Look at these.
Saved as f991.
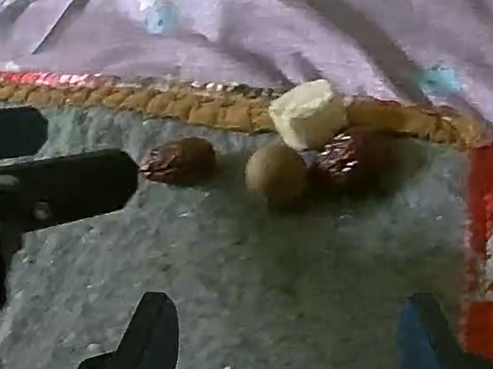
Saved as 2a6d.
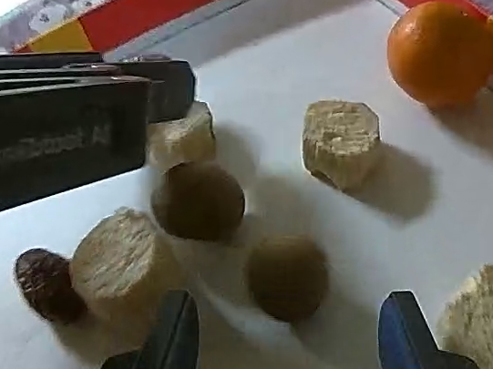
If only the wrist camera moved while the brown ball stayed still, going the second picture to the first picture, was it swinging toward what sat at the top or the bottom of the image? the bottom
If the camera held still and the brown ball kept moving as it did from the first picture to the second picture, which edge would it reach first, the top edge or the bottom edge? the bottom edge
